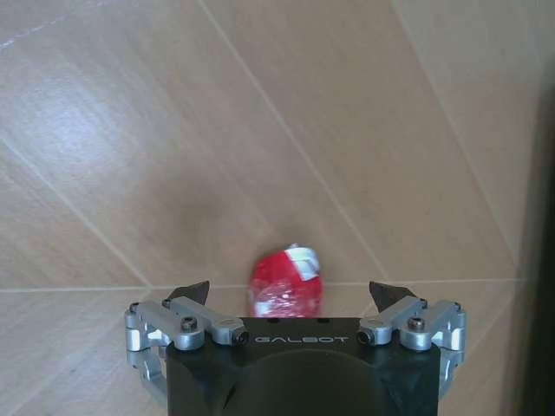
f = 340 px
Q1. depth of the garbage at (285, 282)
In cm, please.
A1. 23

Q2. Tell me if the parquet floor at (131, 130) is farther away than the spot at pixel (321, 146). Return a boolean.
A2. False

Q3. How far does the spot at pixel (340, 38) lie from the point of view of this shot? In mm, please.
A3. 263

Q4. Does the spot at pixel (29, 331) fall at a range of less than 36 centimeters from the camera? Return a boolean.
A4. True

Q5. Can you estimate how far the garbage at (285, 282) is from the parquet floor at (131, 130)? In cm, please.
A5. 14

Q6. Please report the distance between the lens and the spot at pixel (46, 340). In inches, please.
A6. 8

